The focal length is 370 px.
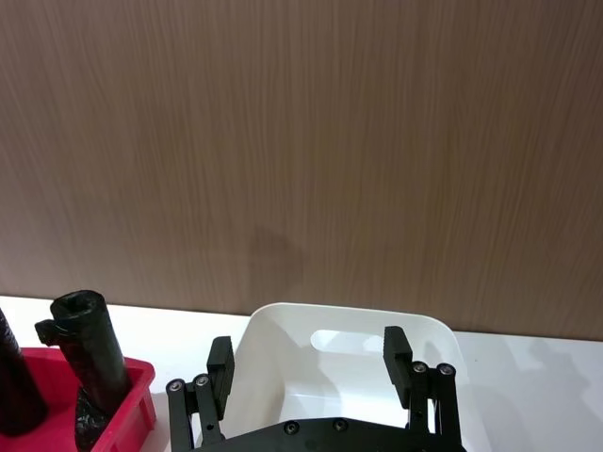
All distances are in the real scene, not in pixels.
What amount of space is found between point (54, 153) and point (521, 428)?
0.628 metres

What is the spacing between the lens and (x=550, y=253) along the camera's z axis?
444mm

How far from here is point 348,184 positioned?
437mm

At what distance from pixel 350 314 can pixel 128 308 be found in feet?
1.223

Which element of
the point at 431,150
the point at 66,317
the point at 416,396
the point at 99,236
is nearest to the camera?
the point at 416,396

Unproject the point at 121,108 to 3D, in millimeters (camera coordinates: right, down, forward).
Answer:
(-208, -137, 430)

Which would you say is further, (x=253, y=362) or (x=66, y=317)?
(x=253, y=362)

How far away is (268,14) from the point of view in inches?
14.37

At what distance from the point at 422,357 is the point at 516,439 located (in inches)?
5.00

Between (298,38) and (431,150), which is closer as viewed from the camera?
(298,38)

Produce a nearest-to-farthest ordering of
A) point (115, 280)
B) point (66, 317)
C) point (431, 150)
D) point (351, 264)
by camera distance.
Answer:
point (66, 317) < point (431, 150) < point (351, 264) < point (115, 280)

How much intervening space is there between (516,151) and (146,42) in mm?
412

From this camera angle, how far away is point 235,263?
0.511 m

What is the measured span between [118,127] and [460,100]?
0.387m

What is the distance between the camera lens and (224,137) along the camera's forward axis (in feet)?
1.410

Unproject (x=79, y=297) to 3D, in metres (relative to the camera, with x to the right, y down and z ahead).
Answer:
(-0.192, 0.062, 0.321)

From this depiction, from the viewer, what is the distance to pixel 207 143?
43.6cm

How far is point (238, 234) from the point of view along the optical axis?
488 mm

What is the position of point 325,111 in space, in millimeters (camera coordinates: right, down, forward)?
(28, -125, 402)

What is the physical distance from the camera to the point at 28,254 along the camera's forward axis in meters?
0.553

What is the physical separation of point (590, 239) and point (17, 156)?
716 mm

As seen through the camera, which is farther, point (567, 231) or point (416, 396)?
point (567, 231)

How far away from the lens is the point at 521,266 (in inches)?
18.01
